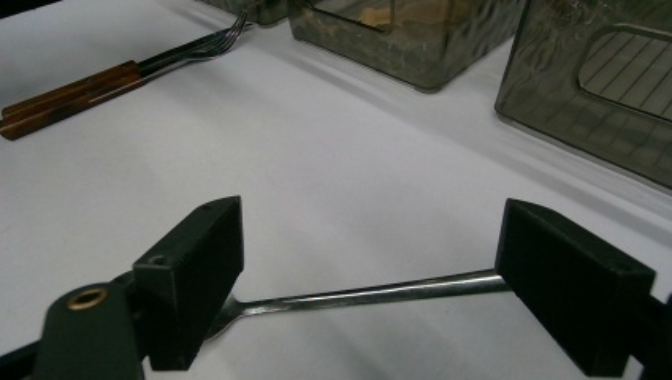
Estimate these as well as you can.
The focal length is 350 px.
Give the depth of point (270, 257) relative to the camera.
About 15.6 cm

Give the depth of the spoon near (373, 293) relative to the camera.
About 13.8 cm

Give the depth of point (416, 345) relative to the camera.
About 12.3 cm

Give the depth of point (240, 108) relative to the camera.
About 23.7 cm

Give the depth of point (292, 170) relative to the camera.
About 19.1 cm

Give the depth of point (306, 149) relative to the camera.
About 20.1 cm

